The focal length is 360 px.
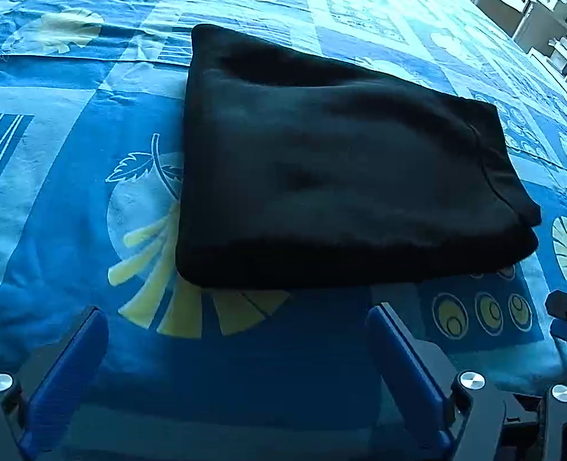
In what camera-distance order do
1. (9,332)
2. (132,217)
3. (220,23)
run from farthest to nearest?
(220,23), (132,217), (9,332)

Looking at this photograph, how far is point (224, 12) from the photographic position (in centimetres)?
40.6

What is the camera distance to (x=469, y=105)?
30.7 cm

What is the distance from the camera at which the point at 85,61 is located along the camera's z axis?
0.282 metres

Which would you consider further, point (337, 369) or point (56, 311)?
point (337, 369)

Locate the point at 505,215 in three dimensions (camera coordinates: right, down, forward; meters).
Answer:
(0.178, -0.010, 0.244)

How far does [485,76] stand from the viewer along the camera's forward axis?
0.557 m

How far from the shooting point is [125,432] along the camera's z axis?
14.1cm

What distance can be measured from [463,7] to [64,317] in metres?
1.439

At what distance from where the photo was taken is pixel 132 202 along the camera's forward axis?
0.207m

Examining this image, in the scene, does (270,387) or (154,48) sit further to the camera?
(154,48)

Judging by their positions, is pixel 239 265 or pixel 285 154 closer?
pixel 239 265

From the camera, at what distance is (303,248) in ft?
0.646

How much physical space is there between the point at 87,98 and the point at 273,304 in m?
0.224

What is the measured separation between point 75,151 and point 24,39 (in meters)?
0.227

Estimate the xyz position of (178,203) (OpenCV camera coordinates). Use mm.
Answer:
(-66, -17, 218)

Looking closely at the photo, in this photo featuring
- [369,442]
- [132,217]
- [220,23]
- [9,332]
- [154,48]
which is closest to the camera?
[9,332]

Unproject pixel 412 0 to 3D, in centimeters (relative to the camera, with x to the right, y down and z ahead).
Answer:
(36.1, -59.1, 75.7)

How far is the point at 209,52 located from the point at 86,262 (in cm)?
20.5

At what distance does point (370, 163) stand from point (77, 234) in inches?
7.87

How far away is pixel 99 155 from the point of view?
0.724 ft

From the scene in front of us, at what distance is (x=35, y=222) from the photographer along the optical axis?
179 mm

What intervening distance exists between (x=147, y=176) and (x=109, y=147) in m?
0.041
